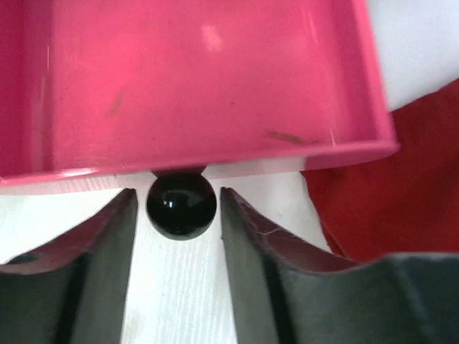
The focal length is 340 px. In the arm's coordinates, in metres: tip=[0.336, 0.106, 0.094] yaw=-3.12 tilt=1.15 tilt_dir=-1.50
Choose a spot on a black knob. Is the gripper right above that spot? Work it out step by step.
Black knob: pixel (180, 196)
Spot straight below the gripper: (176, 194)
Error right in the picture ≈ 0.004 m
Error up in the picture ≈ -0.004 m
Picture right, in the arm's axes = (cos(yaw), sin(yaw)) = (cos(-3.12), sin(-3.12)) = (-1.000, -0.022)
Picture up, in the arm's axes = (-sin(yaw), cos(yaw)) = (0.022, -1.000)
Move = error right × picture right + error up × picture up = 0.004 × (-1.000, -0.022) + (-0.004) × (0.022, -1.000) = (-0.004, 0.004) m
Goal = tip + move = (0.336, 0.106) + (-0.004, 0.004) = (0.332, 0.110) m
Distance to move = √((-0.004)² + 0.004²) = 0.006 m
Lined up (within 0.02 m)? 0.006 < 0.02, so yes
